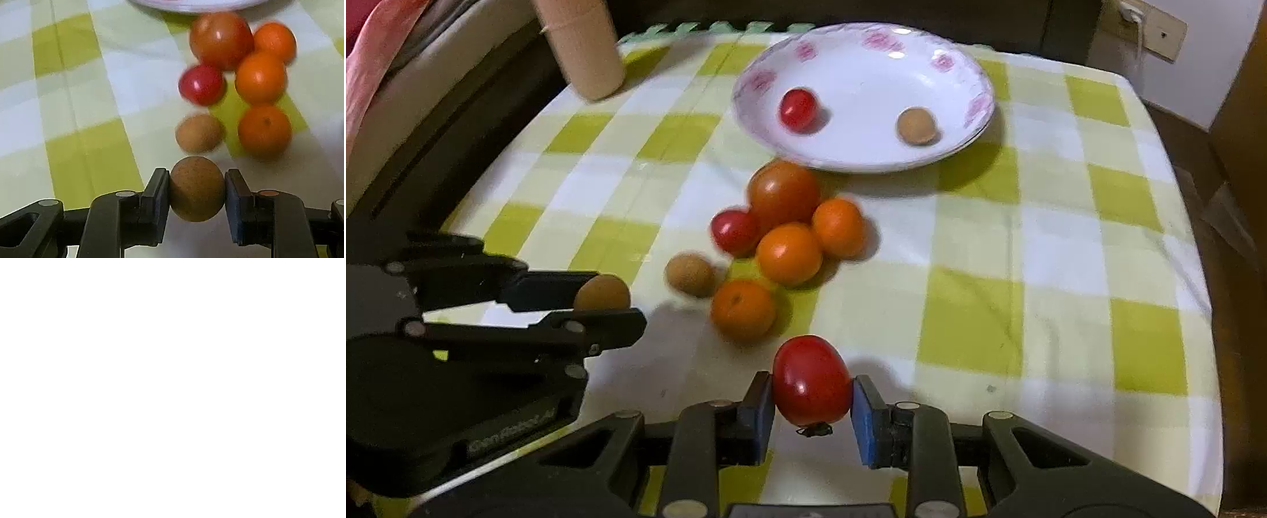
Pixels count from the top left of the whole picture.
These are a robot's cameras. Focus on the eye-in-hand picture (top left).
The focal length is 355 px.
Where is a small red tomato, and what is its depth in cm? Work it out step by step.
Position in the image: (201, 85)
Edges: (178, 80), (225, 90)
Size in pixels = √((225 - 178)² + (90 - 80)²) = 48 px
Actual size ≈ 3.2 cm
Distance from the camera = focal length · actual size / size in pixels = 355 · 3.2 / 48 = 23.7 cm
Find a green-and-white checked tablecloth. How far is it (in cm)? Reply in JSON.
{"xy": [10, 108], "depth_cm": 23.9}
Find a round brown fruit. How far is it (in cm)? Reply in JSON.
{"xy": [197, 188], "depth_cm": 14.3}
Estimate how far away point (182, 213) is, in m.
0.145
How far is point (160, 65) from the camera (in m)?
0.260
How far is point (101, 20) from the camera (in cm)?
28.8
